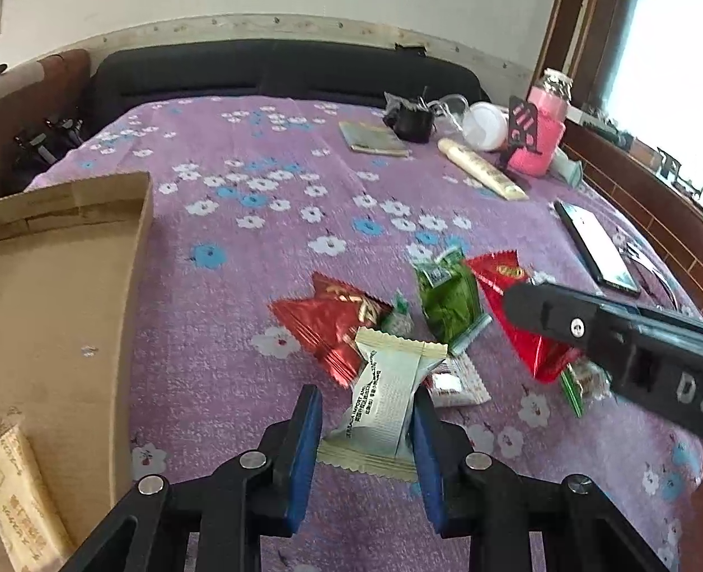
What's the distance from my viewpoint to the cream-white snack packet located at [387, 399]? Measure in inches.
4.2
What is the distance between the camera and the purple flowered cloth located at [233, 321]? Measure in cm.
18.4
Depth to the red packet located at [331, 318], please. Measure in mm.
161
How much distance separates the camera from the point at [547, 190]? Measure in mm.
450
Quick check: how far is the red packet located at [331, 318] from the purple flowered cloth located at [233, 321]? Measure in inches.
2.4
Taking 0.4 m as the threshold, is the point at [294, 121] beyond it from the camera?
Yes.
